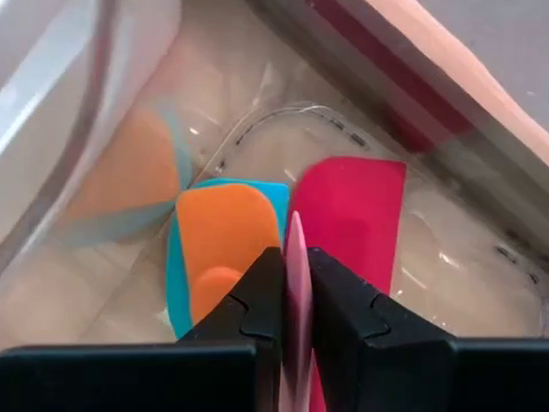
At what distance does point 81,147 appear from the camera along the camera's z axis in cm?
12.0

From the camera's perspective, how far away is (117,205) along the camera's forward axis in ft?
0.423

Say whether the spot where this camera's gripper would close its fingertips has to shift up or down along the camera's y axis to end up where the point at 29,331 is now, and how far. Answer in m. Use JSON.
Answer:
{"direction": "down", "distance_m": 0.027}

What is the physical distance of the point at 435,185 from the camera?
0.461 ft

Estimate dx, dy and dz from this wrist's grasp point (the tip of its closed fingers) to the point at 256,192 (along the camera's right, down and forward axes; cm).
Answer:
(-1.3, -2.2, 0.9)

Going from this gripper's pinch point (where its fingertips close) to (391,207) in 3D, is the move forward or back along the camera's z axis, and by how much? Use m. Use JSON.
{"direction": "forward", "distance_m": 0.023}

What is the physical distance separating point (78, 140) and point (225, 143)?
49mm

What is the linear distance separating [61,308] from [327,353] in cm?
10.1

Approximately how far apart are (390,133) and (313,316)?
0.077 meters

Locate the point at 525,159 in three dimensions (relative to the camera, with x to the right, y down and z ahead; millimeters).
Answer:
(86, -16, 129)

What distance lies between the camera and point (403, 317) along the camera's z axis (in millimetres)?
68

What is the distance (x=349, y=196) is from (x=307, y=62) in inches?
1.94

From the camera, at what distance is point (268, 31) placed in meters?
0.129

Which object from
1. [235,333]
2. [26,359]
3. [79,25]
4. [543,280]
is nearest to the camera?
[26,359]

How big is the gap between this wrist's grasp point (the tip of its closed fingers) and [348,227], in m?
0.028

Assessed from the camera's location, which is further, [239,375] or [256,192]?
[256,192]

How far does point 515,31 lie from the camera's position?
0.135 metres

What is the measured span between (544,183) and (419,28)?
2.71 inches

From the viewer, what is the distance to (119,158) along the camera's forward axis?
0.128m

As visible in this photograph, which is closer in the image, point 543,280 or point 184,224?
point 184,224

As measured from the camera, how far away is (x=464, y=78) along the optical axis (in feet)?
0.418

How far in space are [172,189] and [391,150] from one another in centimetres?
8.0

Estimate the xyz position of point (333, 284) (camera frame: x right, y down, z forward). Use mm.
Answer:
(13, 17, 82)

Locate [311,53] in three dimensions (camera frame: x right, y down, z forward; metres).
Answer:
(0.013, -0.053, 0.130)

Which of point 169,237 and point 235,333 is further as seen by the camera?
point 169,237

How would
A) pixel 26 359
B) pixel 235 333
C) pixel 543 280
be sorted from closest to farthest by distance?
pixel 26 359 < pixel 235 333 < pixel 543 280

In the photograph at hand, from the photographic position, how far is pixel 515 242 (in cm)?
14.4
